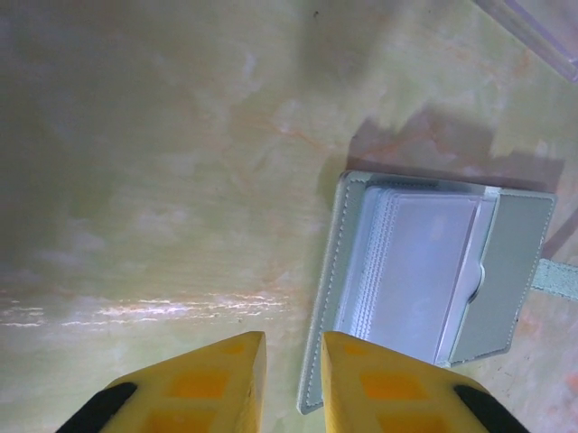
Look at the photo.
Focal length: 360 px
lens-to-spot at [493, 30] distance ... 0.154 m
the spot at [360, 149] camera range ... 0.137 m
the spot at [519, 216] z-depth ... 0.192 m
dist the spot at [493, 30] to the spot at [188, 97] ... 0.139 m
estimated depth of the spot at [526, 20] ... 0.162 m
